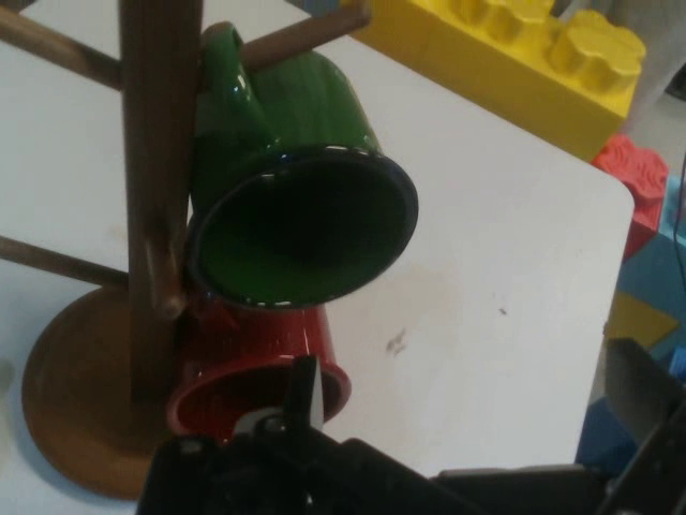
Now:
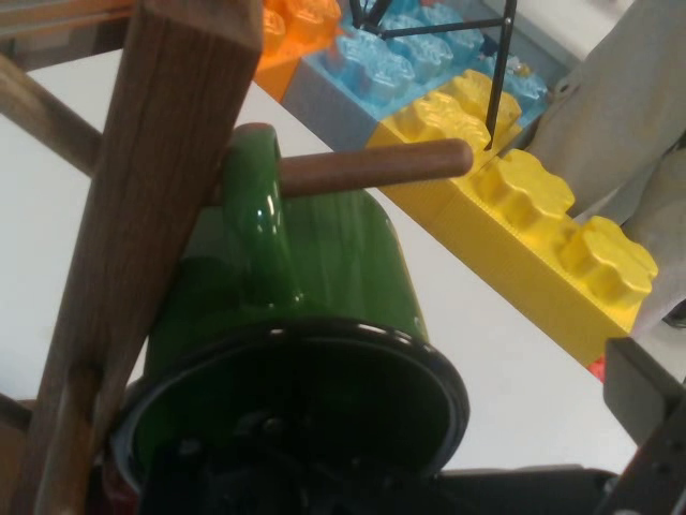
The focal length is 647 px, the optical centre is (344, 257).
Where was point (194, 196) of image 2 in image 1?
[189, 88]
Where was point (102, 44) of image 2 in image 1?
out of view
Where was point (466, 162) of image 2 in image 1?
[366, 15]
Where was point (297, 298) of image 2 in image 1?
[276, 141]
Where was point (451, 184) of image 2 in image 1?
[430, 14]
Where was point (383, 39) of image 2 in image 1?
out of view
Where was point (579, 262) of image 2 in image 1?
[568, 61]
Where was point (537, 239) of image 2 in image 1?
[524, 49]
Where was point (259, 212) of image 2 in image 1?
[236, 89]
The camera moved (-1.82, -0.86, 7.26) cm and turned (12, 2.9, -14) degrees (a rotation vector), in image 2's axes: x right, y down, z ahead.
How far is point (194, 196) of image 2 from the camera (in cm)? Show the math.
Match in image 1: (189, 88)
Lens distortion: small
With the camera's turn undone = (189, 88) rotated by (-12, -2.9, 14) degrees = (189, 190)
Shift in y = 190 - 196 = -6 px, too small to triangulate
Estimated depth ≈ 13.8 cm
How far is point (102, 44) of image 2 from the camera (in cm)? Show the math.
Match in image 1: out of view, so can't triangulate
Estimated depth ≈ 84.4 cm
